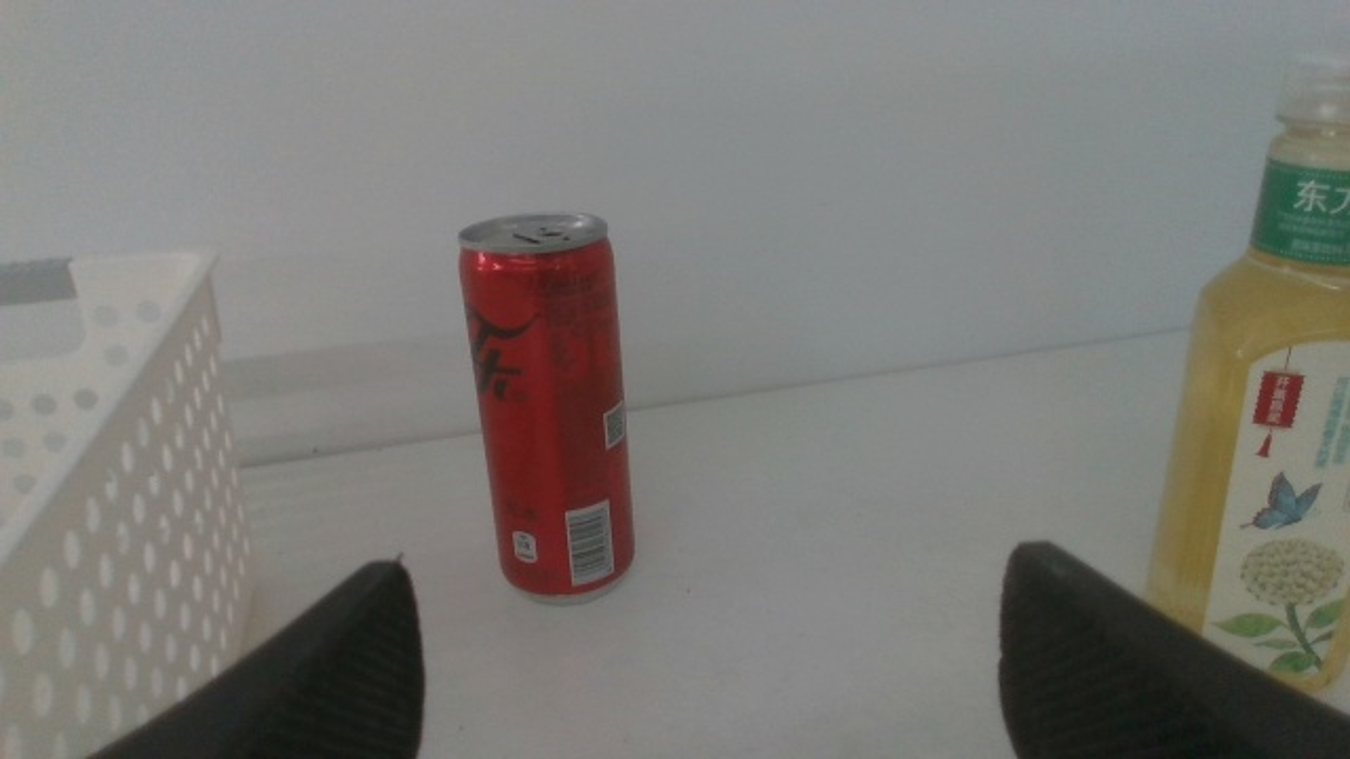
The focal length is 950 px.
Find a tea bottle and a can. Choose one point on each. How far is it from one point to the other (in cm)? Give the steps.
Tea bottle: pixel (1266, 401), depth ≈ 28.3 cm
Can: pixel (547, 412), depth ≈ 33.5 cm
Gap across the image ≈ 21.9 cm
Depth gap = 33.5 - 28.3 = 5.2 cm
Total distance = √(gap across the image² + depth gap²) = √(21.9² + 5.2²) = 22.5 cm
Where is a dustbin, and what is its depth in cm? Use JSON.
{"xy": [106, 507], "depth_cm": 22.8}
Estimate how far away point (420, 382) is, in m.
0.520
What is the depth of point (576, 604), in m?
0.388
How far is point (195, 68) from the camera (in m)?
0.430
